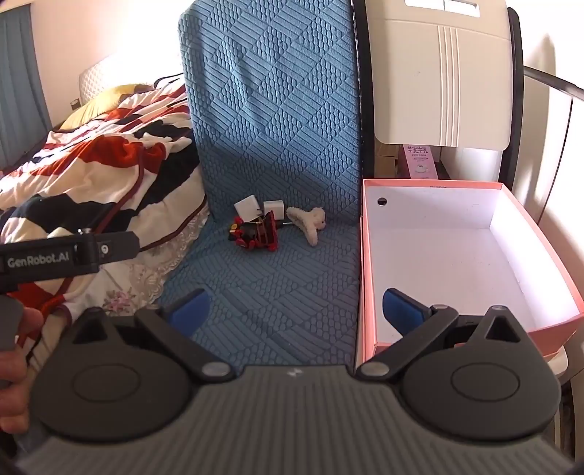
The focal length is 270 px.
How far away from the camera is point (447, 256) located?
1.499 feet

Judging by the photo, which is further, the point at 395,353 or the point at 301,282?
the point at 301,282

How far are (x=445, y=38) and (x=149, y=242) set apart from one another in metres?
0.643

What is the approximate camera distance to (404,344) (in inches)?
2.60

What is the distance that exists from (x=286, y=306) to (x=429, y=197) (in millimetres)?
336

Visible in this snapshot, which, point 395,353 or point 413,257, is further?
point 413,257

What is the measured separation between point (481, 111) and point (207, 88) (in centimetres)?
54.6

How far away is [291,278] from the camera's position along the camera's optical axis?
0.471 m

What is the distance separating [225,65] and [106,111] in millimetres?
1354

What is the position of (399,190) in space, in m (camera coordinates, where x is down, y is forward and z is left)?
(-0.070, 0.487, -0.196)

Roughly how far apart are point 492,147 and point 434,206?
179 mm

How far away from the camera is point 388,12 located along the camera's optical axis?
0.336m

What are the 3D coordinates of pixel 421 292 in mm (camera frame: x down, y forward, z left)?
(108, 405, -206)

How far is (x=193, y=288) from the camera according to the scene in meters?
0.472

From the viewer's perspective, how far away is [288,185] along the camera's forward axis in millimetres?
571

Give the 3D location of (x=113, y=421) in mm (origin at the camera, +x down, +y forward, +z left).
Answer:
(38, 33, 36)

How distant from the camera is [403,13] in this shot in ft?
1.088

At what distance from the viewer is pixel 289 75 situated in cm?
44.3

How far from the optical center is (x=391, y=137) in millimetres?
458

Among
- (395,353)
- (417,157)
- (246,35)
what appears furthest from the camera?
(417,157)

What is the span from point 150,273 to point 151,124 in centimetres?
41.3

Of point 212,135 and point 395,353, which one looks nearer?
point 395,353

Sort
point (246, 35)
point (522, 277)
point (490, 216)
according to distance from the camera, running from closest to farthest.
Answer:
point (522, 277), point (246, 35), point (490, 216)
